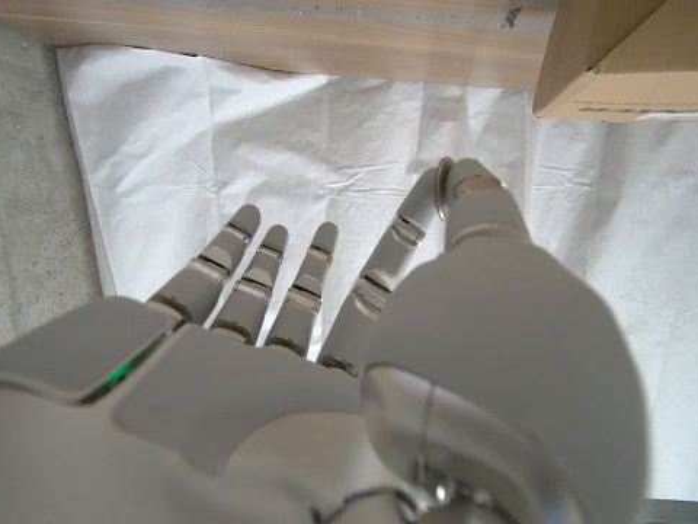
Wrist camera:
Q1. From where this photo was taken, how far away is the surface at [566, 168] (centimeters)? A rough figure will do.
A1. About 67 cm.

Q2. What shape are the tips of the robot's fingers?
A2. The fingertips are rounded.

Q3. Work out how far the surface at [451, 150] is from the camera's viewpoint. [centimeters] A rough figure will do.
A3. About 63 cm.

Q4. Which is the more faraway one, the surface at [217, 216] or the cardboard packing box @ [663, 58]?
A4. The surface at [217, 216].

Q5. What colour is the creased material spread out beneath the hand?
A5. White

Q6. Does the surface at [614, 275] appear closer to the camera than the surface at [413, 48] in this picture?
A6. No.

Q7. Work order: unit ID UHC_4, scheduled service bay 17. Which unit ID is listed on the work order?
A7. UHC_4

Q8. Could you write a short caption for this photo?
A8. A robotic hand reaches out over a creased covering, with its thumb and index finger close together.

